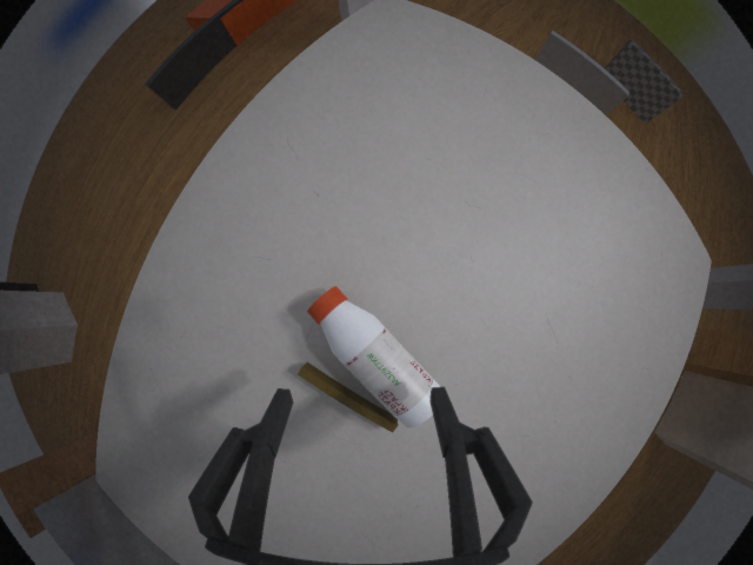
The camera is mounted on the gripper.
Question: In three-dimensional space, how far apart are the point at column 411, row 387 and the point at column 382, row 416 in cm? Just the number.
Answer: 4.8

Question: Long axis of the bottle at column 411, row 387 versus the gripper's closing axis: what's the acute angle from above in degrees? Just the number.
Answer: 49

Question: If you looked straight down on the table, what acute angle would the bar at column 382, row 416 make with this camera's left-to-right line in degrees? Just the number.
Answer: 32

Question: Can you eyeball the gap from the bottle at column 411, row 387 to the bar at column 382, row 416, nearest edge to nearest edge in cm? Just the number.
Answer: 0.6

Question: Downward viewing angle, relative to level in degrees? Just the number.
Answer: 87

